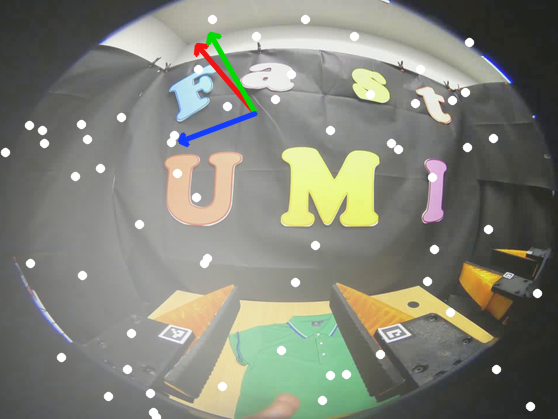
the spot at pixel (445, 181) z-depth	52.2 centimetres
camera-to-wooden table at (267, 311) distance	56.0 centimetres
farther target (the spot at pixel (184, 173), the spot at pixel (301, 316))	the spot at pixel (184, 173)
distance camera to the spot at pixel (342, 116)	59.9 centimetres
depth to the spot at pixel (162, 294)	63.3 centimetres
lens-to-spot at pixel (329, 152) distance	59.7 centimetres
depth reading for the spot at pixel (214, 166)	61.5 centimetres
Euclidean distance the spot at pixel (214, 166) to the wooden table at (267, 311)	60.8 centimetres
